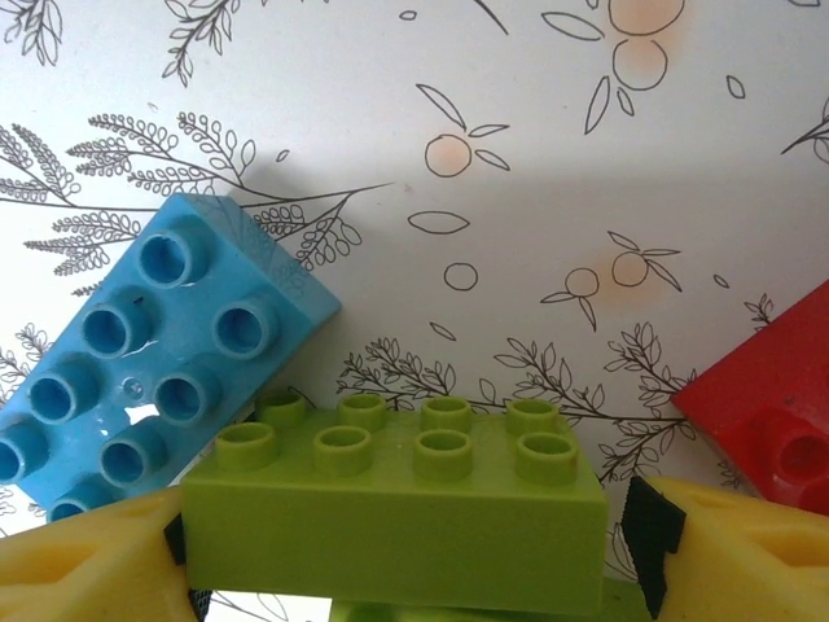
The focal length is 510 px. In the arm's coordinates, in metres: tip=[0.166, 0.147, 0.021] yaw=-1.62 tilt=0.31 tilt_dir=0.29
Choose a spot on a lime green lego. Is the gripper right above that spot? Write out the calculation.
Lime green lego: at (389, 499)
Where the gripper would land: (424, 503)
Gap right in the picture ≈ -0.004 m
Gap up in the picture ≈ 0.012 m
Picture right, in the arm's axes = (cos(yaw), sin(yaw)) = (cos(-1.62), sin(-1.62)) = (-0.049, -0.999)
Picture up, in the arm's axes = (-sin(yaw), cos(yaw)) = (0.999, -0.049)
Move = gap right * picture right + gap up * picture up = -0.004 * (-0.049, -0.999) + 0.012 * (0.999, -0.049) = (0.012, 0.003) m
New position = tip + move = (0.166, 0.147) + (0.012, 0.003) = (0.178, 0.150) m
Distance to move = sqrt(0.012^2 + 0.003^2) = 0.012 m
Lined up (within 0.02 m)? 0.012 < 0.02, so yes
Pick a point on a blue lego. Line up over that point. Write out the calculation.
Blue lego: at (156, 350)
Where the gripper would land: (424, 503)
Gap right in the picture ≈ -0.046 m
Gap up in the picture ≈ 0.030 m
Picture right, in the arm's axes = (cos(yaw), sin(yaw)) = (cos(-1.62), sin(-1.62)) = (-0.049, -0.999)
Picture up, in the arm's axes = (-sin(yaw), cos(yaw)) = (0.999, -0.049)
Move = gap right * picture right + gap up * picture up = -0.046 * (-0.049, -0.999) + 0.030 * (0.999, -0.049) = (0.032, 0.044) m
New position = tip + move = (0.166, 0.147) + (0.032, 0.044) = (0.198, 0.191) m
Distance to move = sqrt(0.032^2 + 0.044^2) = 0.054 m
Lined up before the move (within 0.02 m)? 0.054 >= 0.02, so no
